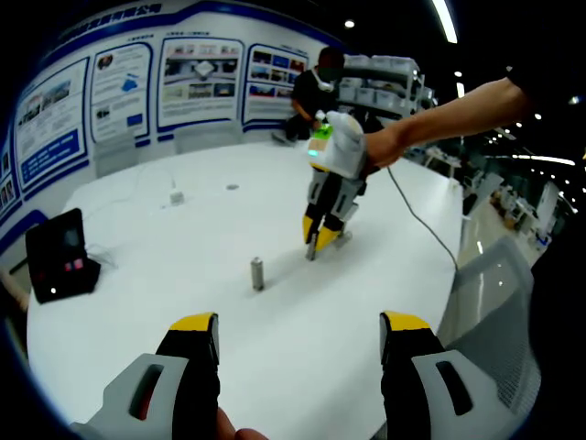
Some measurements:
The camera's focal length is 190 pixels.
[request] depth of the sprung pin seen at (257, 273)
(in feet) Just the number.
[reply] 0.8
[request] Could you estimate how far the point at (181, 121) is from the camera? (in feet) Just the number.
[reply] 5.2
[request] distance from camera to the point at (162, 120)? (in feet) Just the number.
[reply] 4.7
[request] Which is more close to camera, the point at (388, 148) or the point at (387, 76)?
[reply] point at (388, 148)
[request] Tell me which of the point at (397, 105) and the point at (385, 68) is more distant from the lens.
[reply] point at (397, 105)
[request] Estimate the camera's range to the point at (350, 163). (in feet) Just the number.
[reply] 0.7
